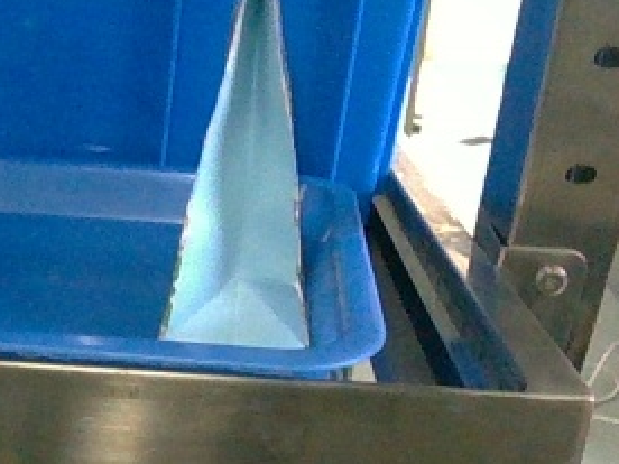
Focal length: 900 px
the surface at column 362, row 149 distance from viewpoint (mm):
533
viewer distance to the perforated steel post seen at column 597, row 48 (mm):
391
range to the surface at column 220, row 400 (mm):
286
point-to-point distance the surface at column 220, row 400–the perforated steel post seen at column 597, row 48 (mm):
221
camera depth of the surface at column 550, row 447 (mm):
306
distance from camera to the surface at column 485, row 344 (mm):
355
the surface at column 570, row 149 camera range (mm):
409
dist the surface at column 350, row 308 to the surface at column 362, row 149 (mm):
200
